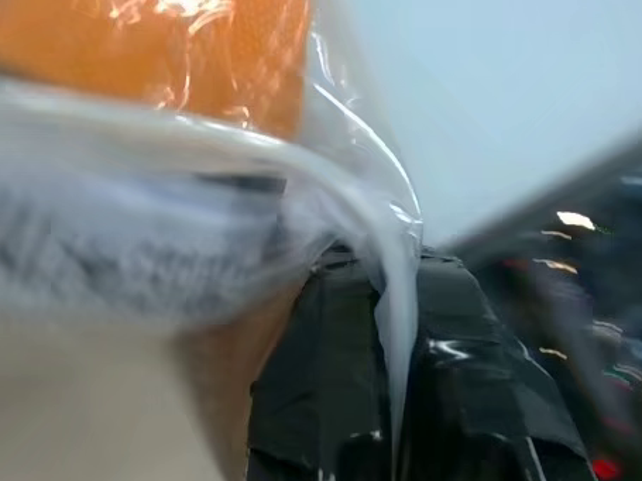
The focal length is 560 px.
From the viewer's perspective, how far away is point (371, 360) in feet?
0.205

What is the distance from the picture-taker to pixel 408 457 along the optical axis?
0.067 m

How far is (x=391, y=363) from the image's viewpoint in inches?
2.65

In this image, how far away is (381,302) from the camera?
2.77 inches

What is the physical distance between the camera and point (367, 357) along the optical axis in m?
0.063
